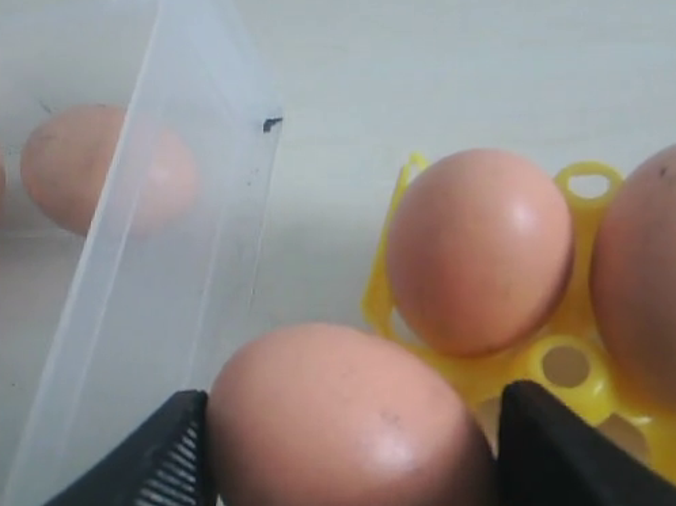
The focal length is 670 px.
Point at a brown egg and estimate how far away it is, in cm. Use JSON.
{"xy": [349, 471], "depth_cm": 9.6}
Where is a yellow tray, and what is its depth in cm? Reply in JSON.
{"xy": [569, 364], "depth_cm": 13.9}
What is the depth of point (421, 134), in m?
0.233
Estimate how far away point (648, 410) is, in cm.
13.6
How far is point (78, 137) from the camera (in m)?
0.195
